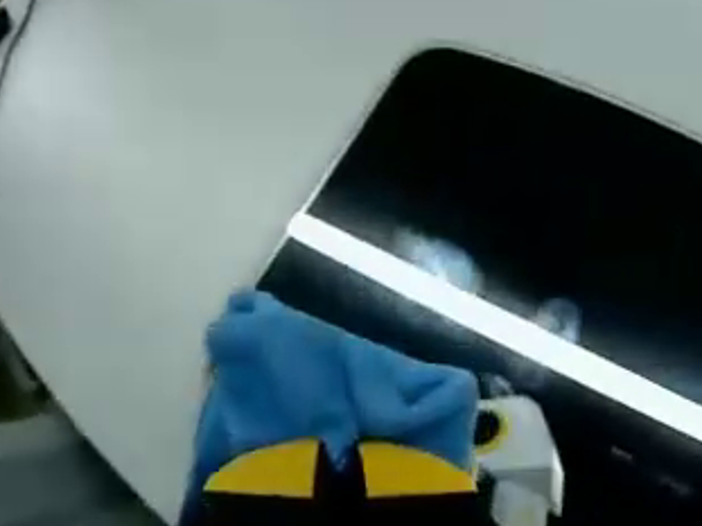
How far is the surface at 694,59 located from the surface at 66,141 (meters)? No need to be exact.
0.32 m
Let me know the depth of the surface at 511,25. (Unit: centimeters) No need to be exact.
18 cm
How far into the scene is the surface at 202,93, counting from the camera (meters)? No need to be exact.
0.21 m
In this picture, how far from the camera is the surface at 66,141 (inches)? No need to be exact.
9 in
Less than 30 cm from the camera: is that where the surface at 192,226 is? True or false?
True
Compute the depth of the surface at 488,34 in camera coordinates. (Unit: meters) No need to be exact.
0.18 m
